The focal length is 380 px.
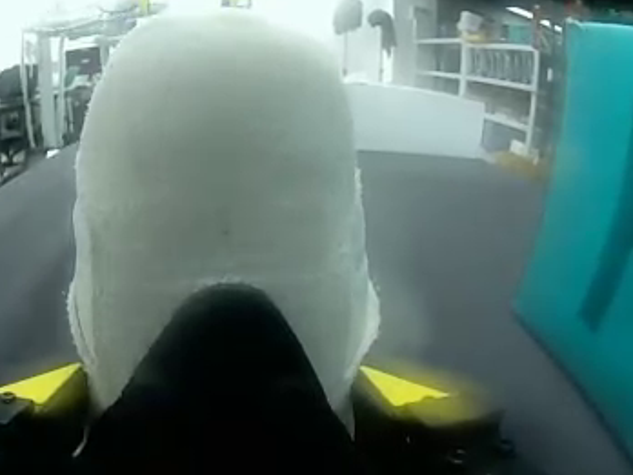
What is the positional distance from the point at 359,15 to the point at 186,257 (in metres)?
5.153

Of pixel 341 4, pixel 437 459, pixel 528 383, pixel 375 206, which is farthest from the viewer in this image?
pixel 341 4

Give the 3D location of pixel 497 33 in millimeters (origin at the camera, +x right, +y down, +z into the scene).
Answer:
(2182, -2205, 3555)

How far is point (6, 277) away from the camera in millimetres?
166

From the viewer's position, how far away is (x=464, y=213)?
0.345m

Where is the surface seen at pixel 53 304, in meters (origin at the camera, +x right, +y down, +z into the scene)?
(-0.127, 0.034, 0.154)

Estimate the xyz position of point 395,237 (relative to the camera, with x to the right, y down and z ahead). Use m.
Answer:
(0.058, 0.000, 0.277)

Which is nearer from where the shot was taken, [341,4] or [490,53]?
[490,53]

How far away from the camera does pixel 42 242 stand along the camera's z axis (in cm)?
21.0

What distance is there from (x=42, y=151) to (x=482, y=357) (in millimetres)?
2233

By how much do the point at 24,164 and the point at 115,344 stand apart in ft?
7.168

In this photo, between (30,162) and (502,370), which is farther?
(30,162)

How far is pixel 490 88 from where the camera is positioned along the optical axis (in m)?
3.624

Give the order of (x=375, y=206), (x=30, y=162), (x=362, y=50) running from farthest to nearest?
1. (x=362, y=50)
2. (x=30, y=162)
3. (x=375, y=206)

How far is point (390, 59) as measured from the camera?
4.763 metres

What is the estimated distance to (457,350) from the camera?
0.167 meters

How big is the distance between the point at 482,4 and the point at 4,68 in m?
6.138

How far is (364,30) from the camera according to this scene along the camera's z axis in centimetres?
452.3

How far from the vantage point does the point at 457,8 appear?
14.696 ft

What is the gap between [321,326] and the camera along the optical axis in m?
0.086

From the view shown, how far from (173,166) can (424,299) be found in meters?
0.168

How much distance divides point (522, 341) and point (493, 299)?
1.53 inches

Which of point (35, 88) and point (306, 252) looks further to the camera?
point (35, 88)
